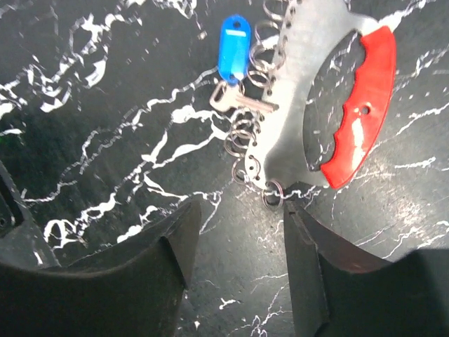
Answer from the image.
<question>After mirroring the image top-to-bottom, which would appear higher, the tiny blue-headed key at pixel (x=236, y=33) or the red grip?</question>
<answer>the red grip</answer>
<question>If the robot pushed the tiny blue-headed key at pixel (x=236, y=33) sideways toward the red grip, would it push to the left or right, as seen by the camera?</question>
<answer>right</answer>
<question>If this image were projected onto a thin translucent screen, which side of the tiny blue-headed key at pixel (x=236, y=33) would the red grip seem to be on, right or left, to someone standing behind the screen?</question>
<answer>left</answer>
<question>If this image were a map with north pointing up, which of the tiny blue-headed key at pixel (x=236, y=33) or the red grip would lie further north?</question>
<answer>the tiny blue-headed key</answer>
